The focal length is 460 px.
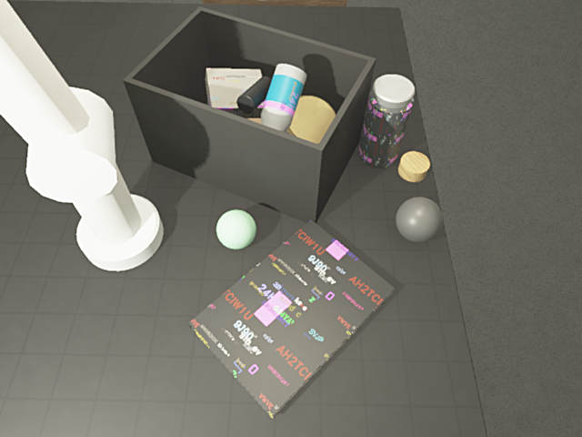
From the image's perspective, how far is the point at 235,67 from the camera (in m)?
0.79

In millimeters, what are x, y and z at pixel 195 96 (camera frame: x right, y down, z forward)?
(-168, -216, 809)

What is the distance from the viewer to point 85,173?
497 millimetres

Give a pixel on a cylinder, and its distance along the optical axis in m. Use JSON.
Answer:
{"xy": [414, 167], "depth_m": 0.744}

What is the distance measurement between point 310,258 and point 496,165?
1562 millimetres

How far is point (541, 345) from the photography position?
59.22 inches

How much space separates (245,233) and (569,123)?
201.5 cm

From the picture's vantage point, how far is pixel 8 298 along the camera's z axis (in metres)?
0.63

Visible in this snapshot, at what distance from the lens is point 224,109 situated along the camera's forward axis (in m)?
0.67

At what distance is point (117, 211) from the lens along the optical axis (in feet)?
1.95

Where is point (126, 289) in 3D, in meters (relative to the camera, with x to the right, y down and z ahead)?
(-0.231, 0.099, 0.642)

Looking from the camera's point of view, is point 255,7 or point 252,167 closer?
point 252,167

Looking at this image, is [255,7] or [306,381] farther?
[255,7]

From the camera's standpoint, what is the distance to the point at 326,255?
659 millimetres

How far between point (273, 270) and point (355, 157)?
264 mm

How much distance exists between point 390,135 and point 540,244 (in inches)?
51.62

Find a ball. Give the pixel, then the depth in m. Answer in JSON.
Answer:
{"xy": [419, 219], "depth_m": 0.640}

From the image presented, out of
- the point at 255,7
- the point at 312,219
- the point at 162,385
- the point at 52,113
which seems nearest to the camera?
the point at 52,113

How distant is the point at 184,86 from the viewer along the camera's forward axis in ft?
2.50

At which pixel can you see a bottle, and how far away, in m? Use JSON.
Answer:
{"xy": [283, 96], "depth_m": 0.631}

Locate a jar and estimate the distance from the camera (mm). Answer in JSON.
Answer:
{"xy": [386, 120], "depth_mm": 674}
